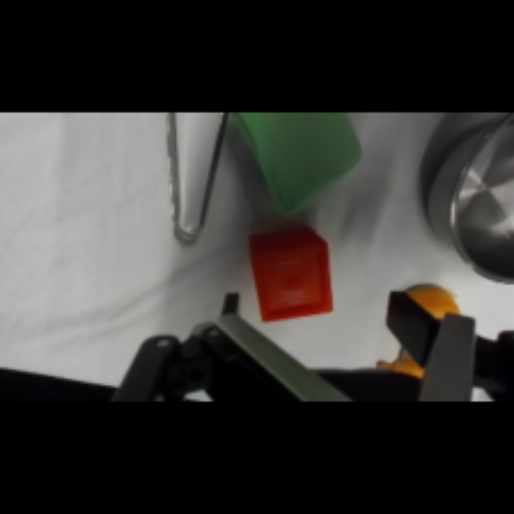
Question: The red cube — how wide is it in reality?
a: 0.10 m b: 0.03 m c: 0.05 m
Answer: c

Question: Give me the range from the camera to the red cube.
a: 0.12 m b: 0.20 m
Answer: b

